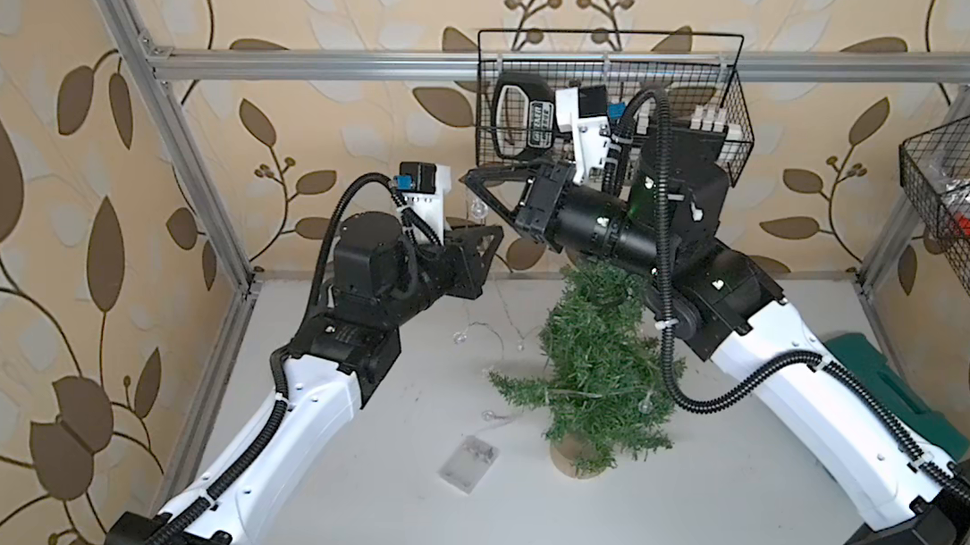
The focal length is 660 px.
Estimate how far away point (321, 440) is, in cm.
54.3
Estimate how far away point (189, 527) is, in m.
0.441
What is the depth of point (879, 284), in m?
1.245
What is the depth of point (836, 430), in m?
0.483
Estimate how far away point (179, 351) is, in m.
0.993
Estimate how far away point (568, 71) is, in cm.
93.1
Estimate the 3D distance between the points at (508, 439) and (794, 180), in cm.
64.9
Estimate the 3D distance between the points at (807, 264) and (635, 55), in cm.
56.6
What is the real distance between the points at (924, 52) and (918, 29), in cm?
3.6
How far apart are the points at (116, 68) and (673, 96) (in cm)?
78.5
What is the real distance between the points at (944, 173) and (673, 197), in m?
0.578
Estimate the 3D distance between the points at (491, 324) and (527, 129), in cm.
26.4
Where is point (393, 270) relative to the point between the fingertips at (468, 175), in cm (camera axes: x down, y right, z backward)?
9.0, -6.8, 1.0
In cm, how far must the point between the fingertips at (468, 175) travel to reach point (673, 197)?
21.2
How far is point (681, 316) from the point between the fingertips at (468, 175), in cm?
24.4
